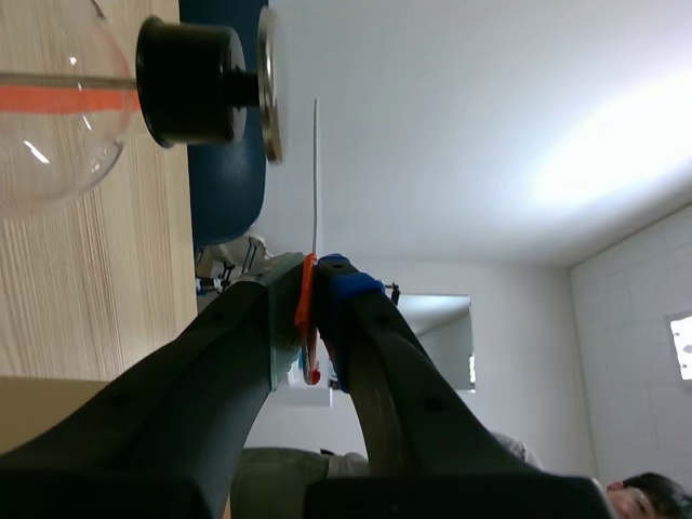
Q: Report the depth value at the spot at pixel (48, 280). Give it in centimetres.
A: Roughly 25.4 cm.
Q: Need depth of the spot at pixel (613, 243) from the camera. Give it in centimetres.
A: The spot at pixel (613, 243) sits about 223.8 cm away.
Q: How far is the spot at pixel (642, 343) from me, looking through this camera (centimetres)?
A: Somewhere near 200.6 cm.
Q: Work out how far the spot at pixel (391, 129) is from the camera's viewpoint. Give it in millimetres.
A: Its depth is about 1390 mm.
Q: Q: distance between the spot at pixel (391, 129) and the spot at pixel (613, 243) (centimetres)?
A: Roughly 156.3 cm.
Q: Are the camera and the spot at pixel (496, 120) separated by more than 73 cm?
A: yes
